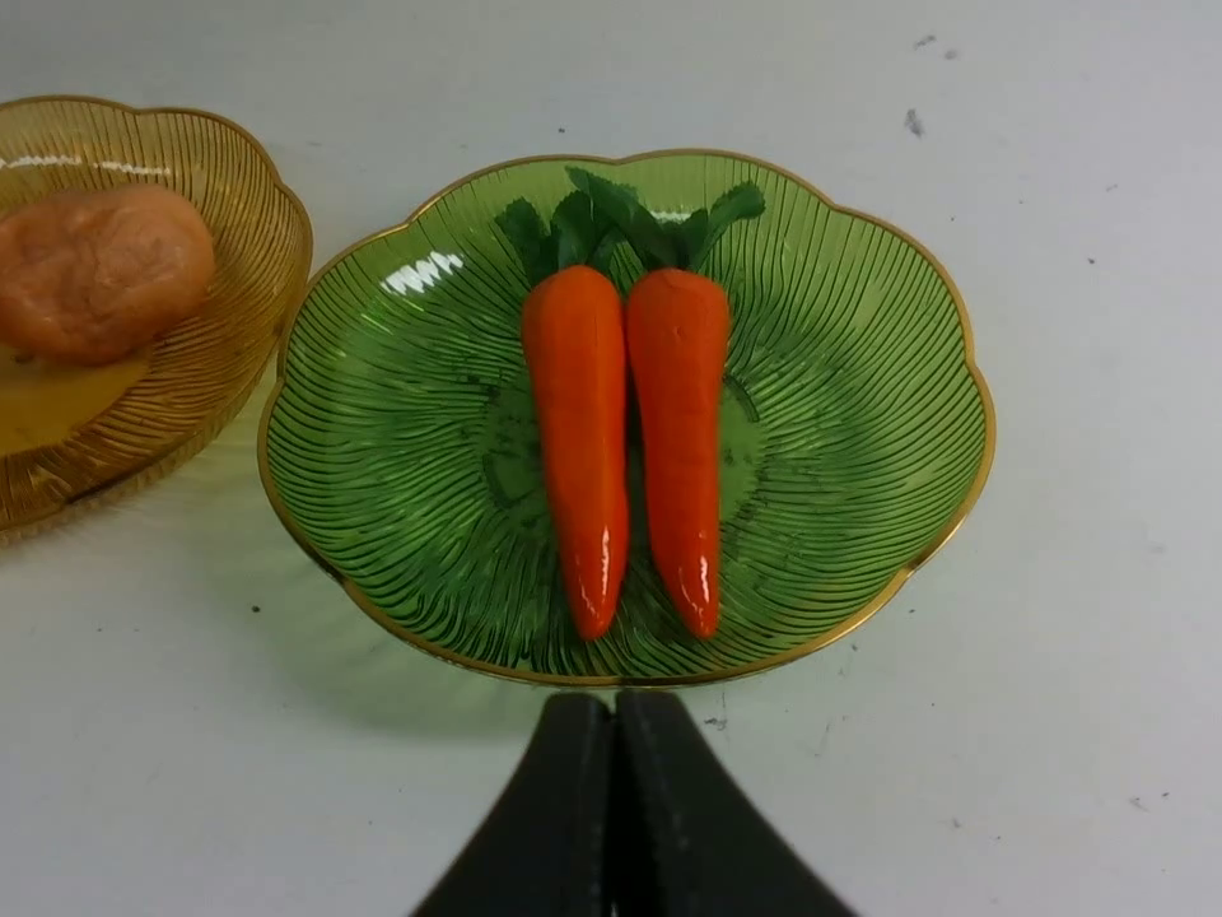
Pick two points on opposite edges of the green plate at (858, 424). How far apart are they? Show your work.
Physical span ≈ 24.9 cm
Edges: (261, 439), (989, 400)
Span in the image = sqrt((989 - 261)^2 + (439 - 400)^2) = 729 px
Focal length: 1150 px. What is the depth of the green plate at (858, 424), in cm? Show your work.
Distance = focal length * physical span / span in the image = 1150 * 24.9 / 729 = 39.3 cm
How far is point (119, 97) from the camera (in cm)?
60.5
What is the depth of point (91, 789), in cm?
36.6
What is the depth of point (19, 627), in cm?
40.6
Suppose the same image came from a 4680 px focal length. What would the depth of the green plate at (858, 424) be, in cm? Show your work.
Distance = focal length * physical span / span in the image = 4680 * 24.9 / 729 = 159.9 cm
